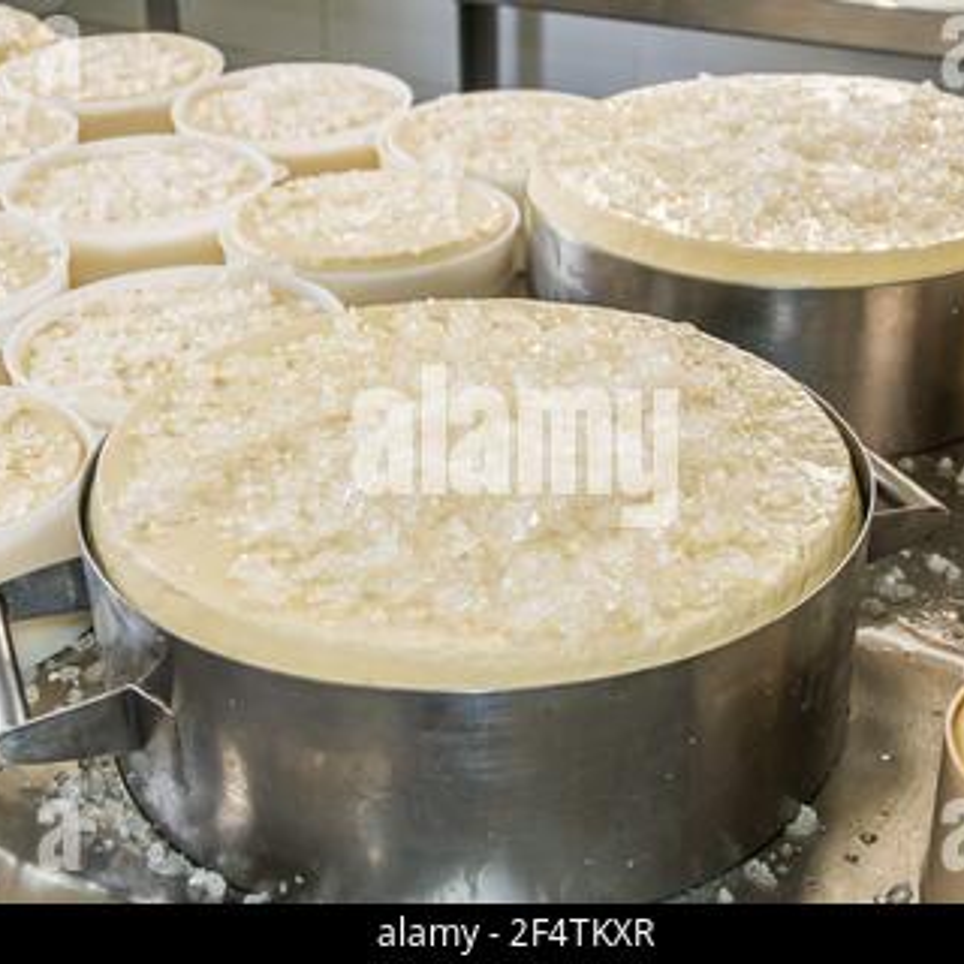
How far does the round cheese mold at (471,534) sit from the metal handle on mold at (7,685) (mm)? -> 217
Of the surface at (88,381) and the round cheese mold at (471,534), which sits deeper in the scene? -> surface at (88,381)
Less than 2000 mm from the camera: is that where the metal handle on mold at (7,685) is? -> Yes
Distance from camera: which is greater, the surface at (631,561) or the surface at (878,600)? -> surface at (878,600)
